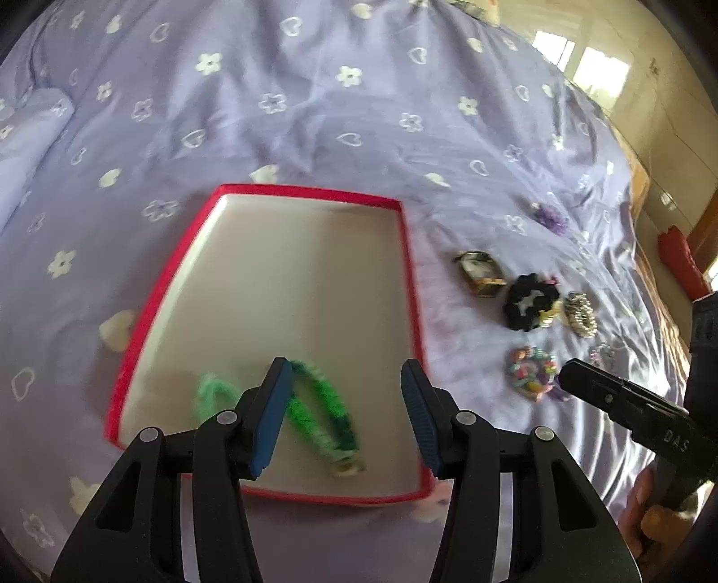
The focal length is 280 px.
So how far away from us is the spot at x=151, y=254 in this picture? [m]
0.225 m.
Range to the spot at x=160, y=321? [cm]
19.2 cm.
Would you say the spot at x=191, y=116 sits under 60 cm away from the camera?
Yes.
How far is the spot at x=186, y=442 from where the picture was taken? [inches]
2.6 in.
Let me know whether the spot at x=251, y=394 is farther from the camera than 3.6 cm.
Yes.
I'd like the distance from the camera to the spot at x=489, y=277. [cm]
28.6 cm.
